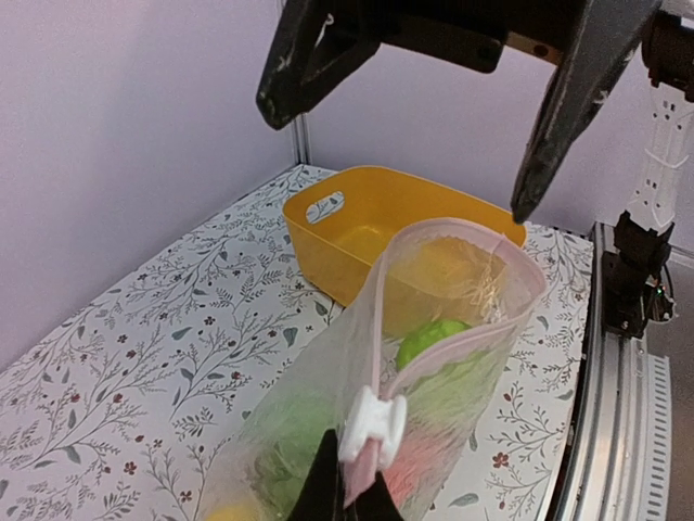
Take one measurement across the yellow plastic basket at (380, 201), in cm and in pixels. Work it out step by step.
Real span ≈ 26.1 cm
Edges: (296, 254), (470, 195)
Span in pixels = sqrt((470 - 296)^2 + (254 - 195)^2) = 184 px
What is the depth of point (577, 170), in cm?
61.9
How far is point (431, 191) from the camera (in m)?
0.55
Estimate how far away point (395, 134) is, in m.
0.79
